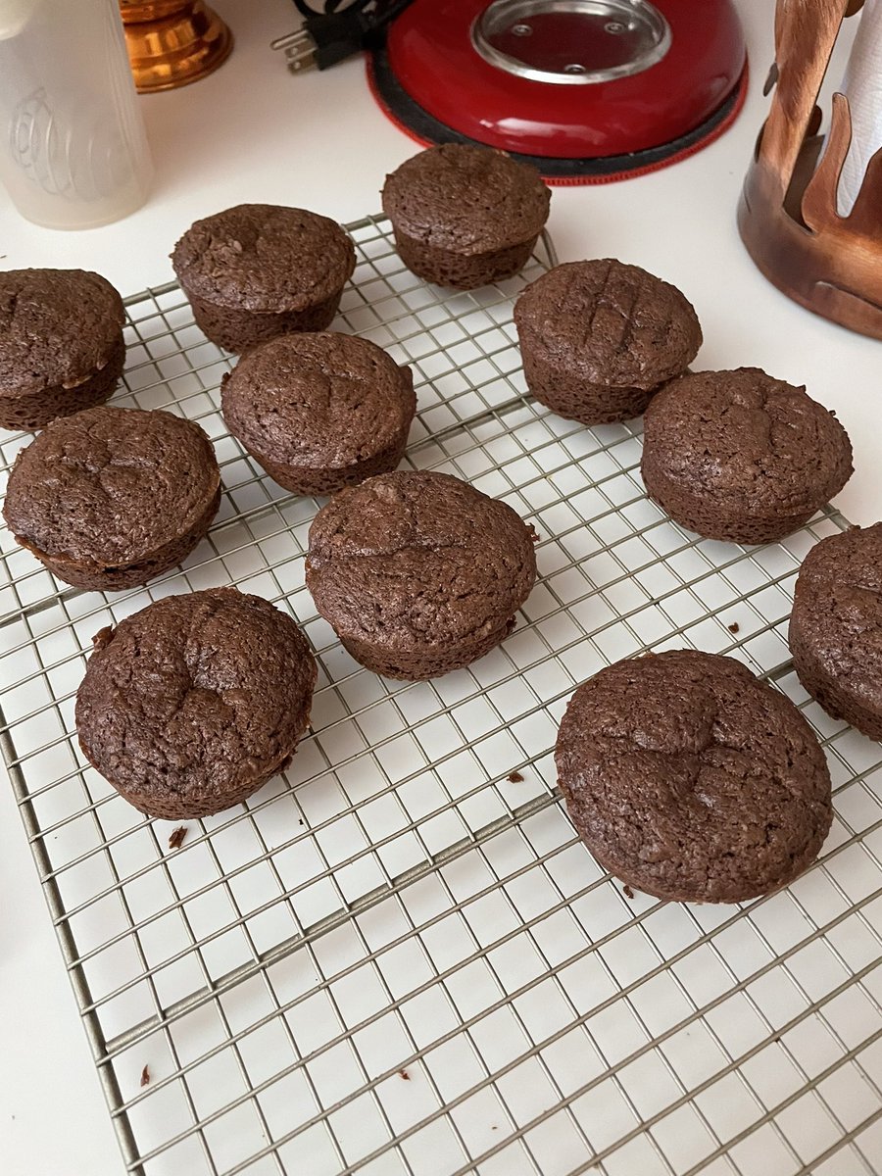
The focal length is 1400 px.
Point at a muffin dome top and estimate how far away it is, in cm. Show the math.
Pixel: (264, 259)
Edge pixels: (171, 259), (353, 257)
Span in the image = sqrt((353 - 171)^2 + (259 - 257)^2) = 182 px
Real span: about 6.4 cm
Depth = focal length * real span / span in the image = 1400 * 6.4 / 182 = 49.2 cm
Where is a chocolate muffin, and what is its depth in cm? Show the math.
Pixel: (694, 778)
Edge pixels: (569, 706), (818, 852)
Span in the image = sqrt((818 - 569)^2 + (852 - 706)^2) = 289 px
Real span: about 8.0 cm
Depth = focal length * real span / span in the image = 1400 * 8.0 / 289 = 38.8 cm
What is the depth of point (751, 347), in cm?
52.1
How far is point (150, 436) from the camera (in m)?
0.45
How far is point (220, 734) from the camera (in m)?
0.40
